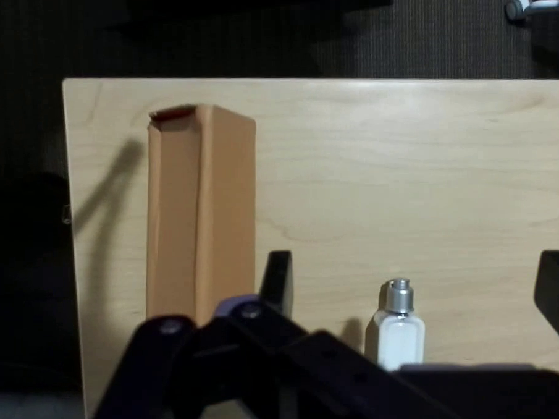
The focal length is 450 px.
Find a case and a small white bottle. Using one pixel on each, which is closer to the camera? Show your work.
Case: pixel (226, 203), depth ≈ 25.4 cm
Small white bottle: pixel (400, 339), depth ≈ 28.7 cm
Compare the depths: 25.4 < 28.7
Closer to the camera: case
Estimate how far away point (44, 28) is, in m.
0.94
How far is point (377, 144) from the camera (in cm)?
30.6
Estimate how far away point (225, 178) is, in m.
0.25
